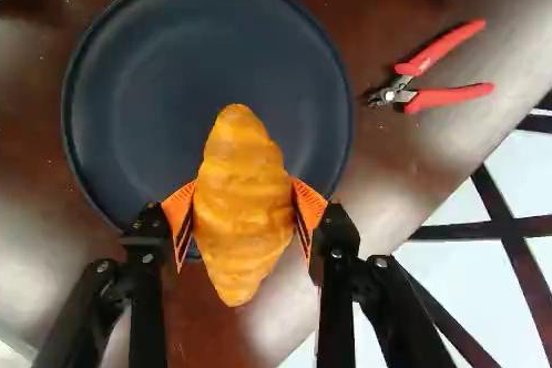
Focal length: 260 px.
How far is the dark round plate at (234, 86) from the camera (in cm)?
23.2
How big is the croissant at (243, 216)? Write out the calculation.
Actual size ≈ 13.2 cm
Opposite edges: (239, 104), (247, 300)
Size in the image = √((247 - 239)² + (300 - 104)²) = 196 px
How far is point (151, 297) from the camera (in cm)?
10.6
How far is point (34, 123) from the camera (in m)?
0.248
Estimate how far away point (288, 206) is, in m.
0.165
